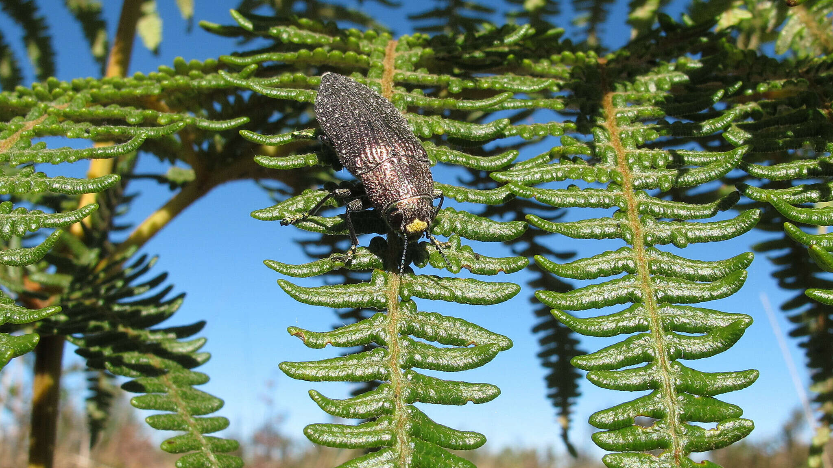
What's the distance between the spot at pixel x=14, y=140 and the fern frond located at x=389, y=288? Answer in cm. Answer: approximately 5.1 centimeters
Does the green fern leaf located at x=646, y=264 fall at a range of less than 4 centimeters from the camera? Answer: no
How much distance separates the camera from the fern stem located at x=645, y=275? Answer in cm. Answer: approximately 6.6 centimeters
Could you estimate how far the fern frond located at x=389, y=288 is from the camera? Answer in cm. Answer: approximately 7.0 centimeters
